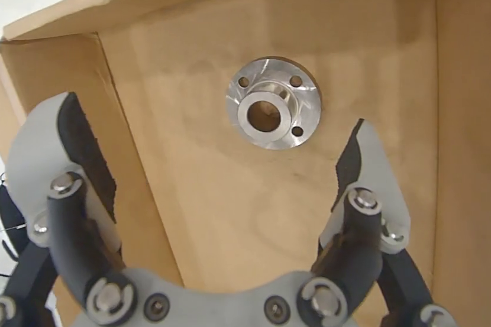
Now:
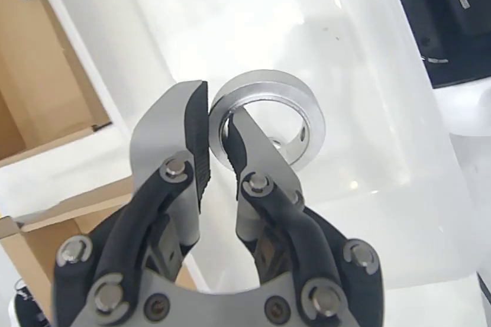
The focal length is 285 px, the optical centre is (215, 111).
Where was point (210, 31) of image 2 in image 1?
out of view
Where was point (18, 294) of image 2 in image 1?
[2, 184]
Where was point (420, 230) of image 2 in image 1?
out of view
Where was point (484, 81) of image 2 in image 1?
out of view
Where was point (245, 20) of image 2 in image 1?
out of view
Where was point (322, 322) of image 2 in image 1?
on the gripper
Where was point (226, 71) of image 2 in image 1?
out of view
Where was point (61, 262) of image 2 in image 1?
on the gripper
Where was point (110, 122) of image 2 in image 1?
out of view
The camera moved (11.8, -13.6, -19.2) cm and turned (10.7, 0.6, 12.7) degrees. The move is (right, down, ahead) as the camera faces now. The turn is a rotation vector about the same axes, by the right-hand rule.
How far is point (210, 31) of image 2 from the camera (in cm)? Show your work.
Match in image 1: out of view, so can't triangulate
Depth by eye ~ 27.0 cm
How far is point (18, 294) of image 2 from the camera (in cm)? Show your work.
Match in image 1: (2, 184)
Lens distortion: too large to triangulate
Depth by eye ~ 131.2 cm
